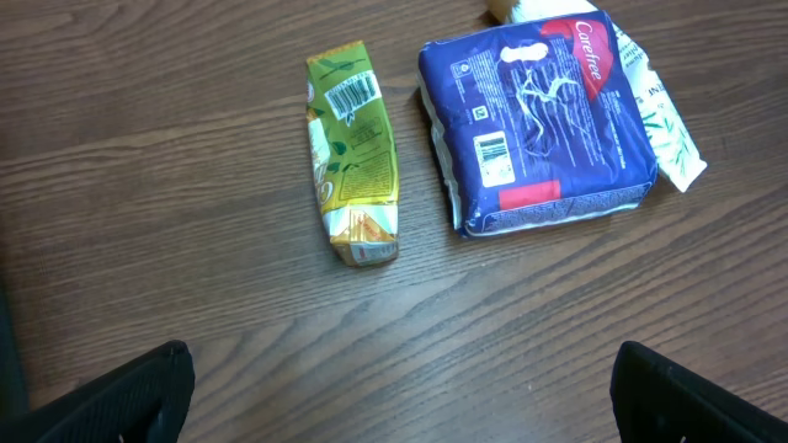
<question>Camera view: the yellow-green packet located at <351, 137> left or right of the gripper?</question>
<answer>Left.</answer>
<question>how far ahead of the gripper tips is the crinkled pale packet located at <682, 165> along its axis
[centimetres] A rough figure will do.</question>
<answer>19cm.</answer>
<question>What's the along-axis gap between the gripper tips and the barcode located at <357, 91> in centimetres? A rough figure will do.</question>
<answer>18cm.</answer>
<question>Along the gripper's forward direction, how far do the fingertips have left to the yellow-green packet located at <351, 137> in centimetres? A rough figure will do.</question>
<answer>18cm.</answer>
<question>Please state the horizontal and vertical adjustment that aligns the gripper's axis with the barcode located at <357, 91>. [centimetres] A rough figure will do.</question>
<answer>Left 2cm, then up 4cm.</answer>
<question>The gripper must shift which way to line up with the crinkled pale packet located at <682, 165>, left or right?</question>
<answer>Right.</answer>
